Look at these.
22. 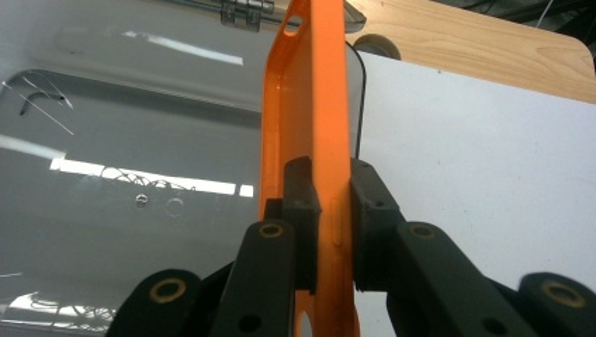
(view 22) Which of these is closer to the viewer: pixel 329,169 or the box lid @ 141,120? pixel 329,169
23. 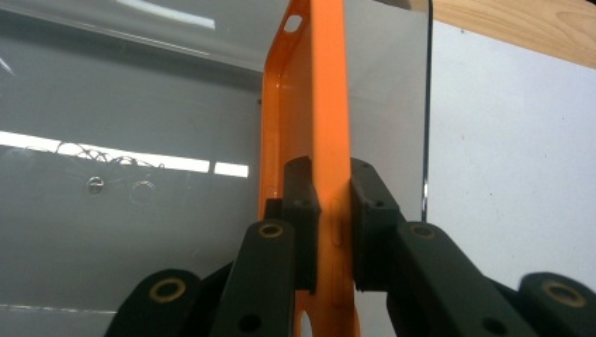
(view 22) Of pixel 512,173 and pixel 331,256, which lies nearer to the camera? pixel 331,256
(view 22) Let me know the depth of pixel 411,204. 9 inches
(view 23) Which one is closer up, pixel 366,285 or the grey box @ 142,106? pixel 366,285
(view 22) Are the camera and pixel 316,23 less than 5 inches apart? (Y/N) Y
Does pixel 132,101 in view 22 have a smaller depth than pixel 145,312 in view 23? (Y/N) N
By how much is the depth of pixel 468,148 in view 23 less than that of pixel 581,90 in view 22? 5 inches
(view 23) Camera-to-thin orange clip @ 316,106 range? 4 inches
